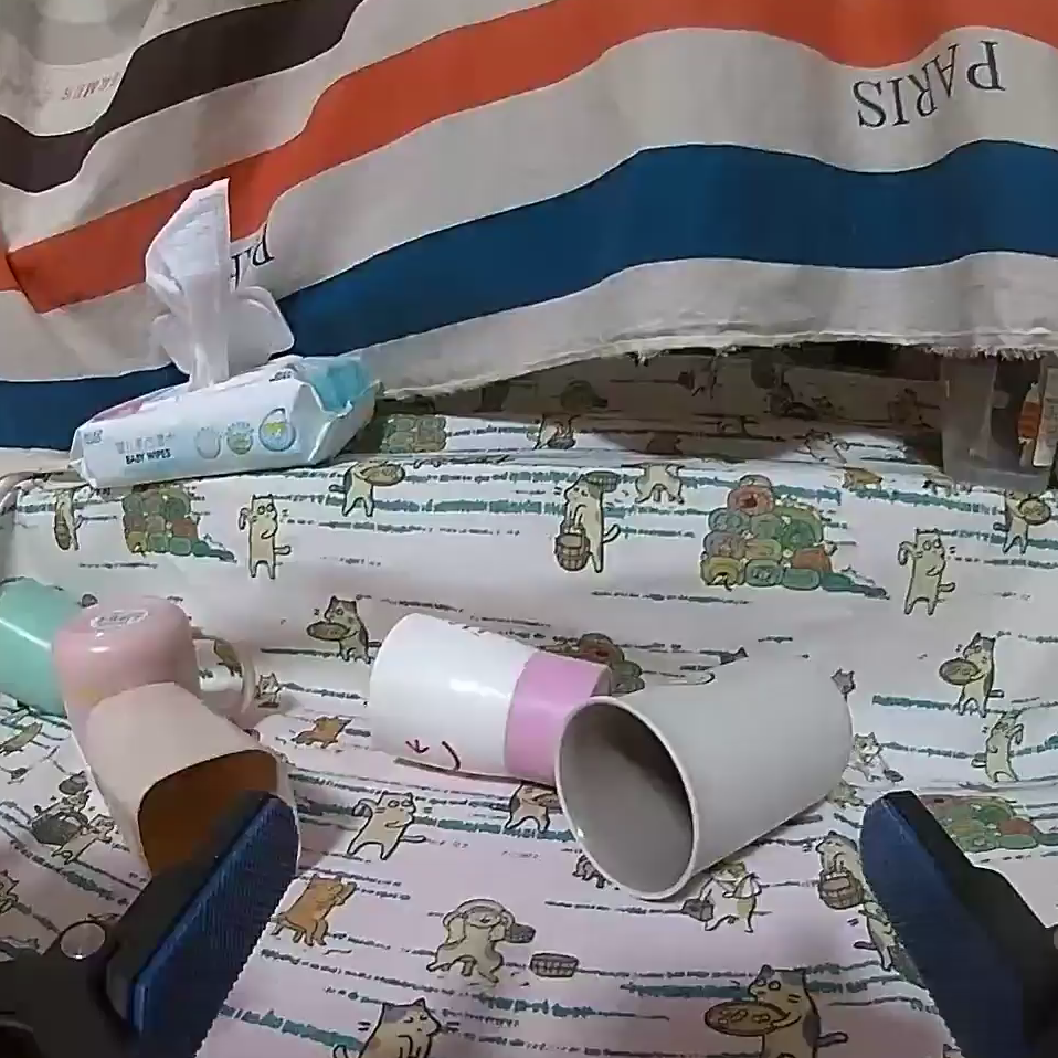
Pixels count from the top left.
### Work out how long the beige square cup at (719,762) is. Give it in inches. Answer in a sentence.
I'd say 5.1 in.

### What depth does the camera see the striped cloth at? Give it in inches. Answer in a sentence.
It's roughly 13.3 in from the lens.

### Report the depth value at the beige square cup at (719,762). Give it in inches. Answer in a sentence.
That's 9.1 in.

